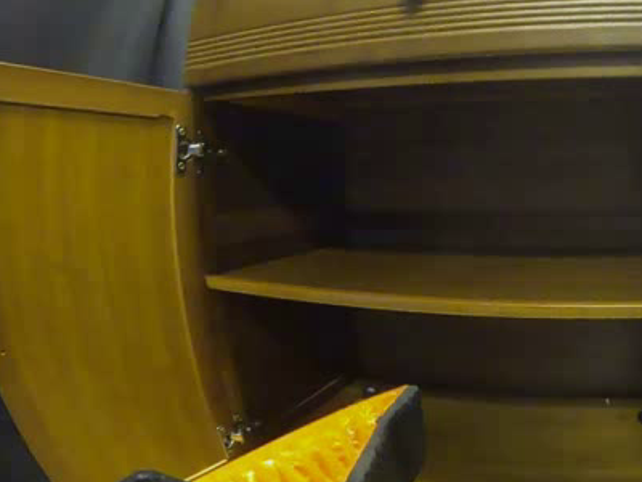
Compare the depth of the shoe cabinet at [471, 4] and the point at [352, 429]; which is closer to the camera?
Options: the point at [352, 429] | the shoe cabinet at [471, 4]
the point at [352, 429]
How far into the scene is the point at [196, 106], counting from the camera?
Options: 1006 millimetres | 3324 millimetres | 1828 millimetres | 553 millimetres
553 millimetres
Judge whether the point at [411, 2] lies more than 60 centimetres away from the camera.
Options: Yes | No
No
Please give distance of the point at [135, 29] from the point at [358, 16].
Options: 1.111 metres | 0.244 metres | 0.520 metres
1.111 metres
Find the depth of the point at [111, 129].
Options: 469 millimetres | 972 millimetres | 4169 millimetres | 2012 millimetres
469 millimetres
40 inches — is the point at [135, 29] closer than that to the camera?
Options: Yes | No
No
